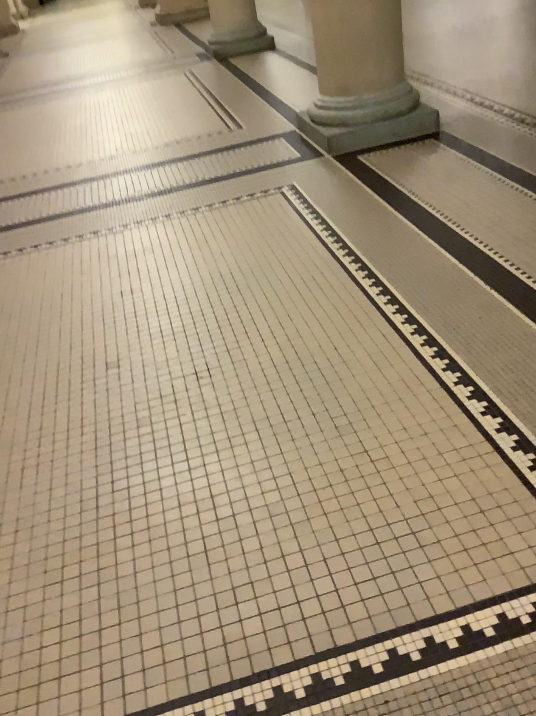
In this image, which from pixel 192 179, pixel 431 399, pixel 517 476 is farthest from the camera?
pixel 192 179

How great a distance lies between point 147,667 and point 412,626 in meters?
0.57

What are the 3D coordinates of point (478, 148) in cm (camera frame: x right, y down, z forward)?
(123, -122, 390)

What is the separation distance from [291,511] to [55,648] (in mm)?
638

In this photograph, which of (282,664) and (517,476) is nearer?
(282,664)

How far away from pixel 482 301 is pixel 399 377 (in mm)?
551

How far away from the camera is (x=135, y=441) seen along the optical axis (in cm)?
211

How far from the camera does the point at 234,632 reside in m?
1.48

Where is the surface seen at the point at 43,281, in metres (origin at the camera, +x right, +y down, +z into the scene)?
(-1.10, -0.37, 3.28)

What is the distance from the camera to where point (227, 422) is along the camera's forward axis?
211 cm

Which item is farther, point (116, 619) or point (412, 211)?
point (412, 211)

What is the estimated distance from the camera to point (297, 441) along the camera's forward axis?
1.98m

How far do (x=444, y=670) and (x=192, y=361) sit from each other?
141cm

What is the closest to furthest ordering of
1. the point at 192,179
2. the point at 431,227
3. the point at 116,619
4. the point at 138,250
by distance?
1. the point at 116,619
2. the point at 431,227
3. the point at 138,250
4. the point at 192,179

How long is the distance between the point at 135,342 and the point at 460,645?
66.4 inches

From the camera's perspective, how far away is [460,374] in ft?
6.91

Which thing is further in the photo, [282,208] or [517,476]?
[282,208]

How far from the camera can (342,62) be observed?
4.05 m

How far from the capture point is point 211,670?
1.42 m

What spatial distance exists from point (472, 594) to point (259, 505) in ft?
1.91

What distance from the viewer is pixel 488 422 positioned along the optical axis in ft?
6.24

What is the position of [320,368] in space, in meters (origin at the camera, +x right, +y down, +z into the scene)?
(0.18, 0.03, 2.27)

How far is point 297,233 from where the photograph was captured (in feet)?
10.7
